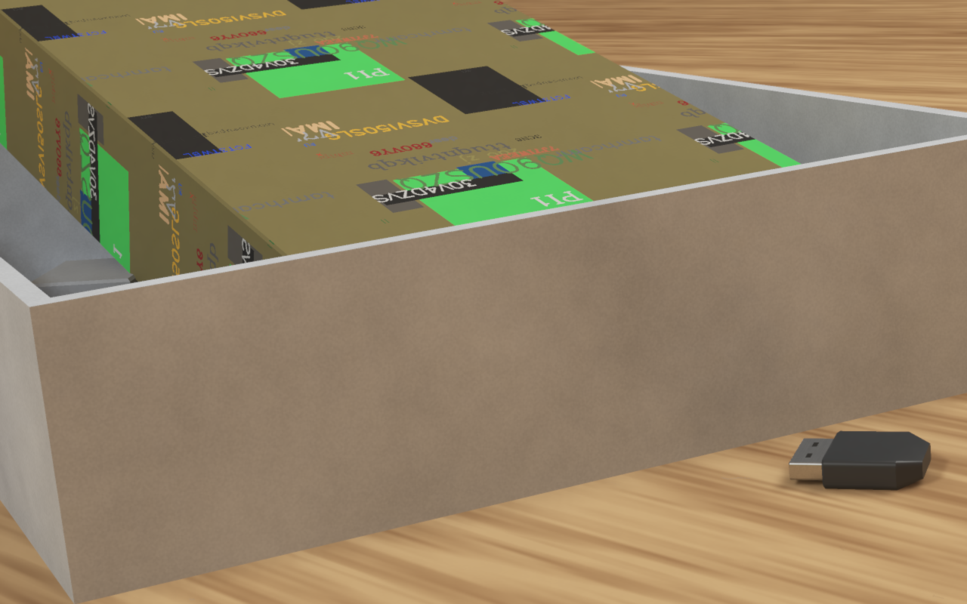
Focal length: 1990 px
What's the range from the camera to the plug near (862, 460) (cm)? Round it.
51

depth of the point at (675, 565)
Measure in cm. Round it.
47

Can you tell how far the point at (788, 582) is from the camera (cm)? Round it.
45

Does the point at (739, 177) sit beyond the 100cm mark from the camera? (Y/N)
N

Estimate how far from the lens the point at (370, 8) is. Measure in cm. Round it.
77

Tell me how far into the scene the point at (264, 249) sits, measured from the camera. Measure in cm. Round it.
57

